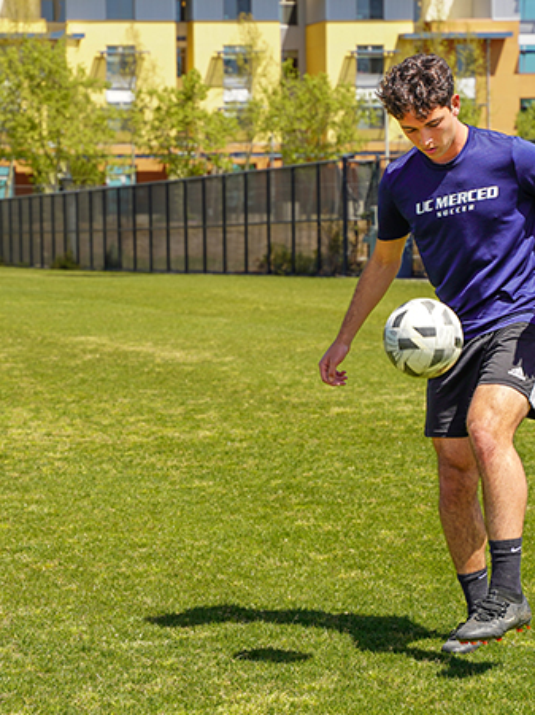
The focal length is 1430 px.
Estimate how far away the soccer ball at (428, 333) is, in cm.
492.2
